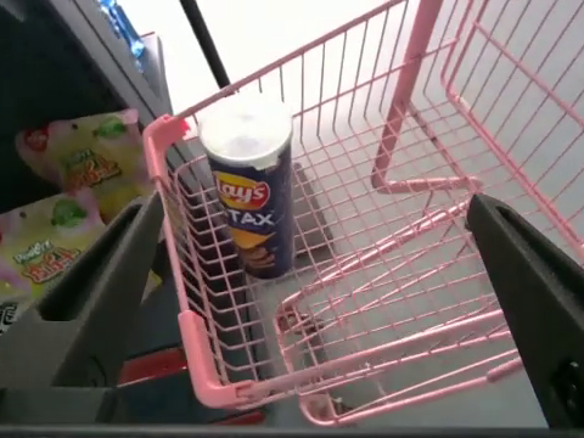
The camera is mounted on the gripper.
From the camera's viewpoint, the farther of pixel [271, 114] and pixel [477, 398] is pixel [477, 398].
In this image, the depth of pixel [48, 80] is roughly 49 cm.
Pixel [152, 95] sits 66 cm from the camera.
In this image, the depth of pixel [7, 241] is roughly 45 cm.
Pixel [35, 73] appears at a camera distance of 48 cm.
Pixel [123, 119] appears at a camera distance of 50 cm.
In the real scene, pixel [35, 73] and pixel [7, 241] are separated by 21 cm, point to point.
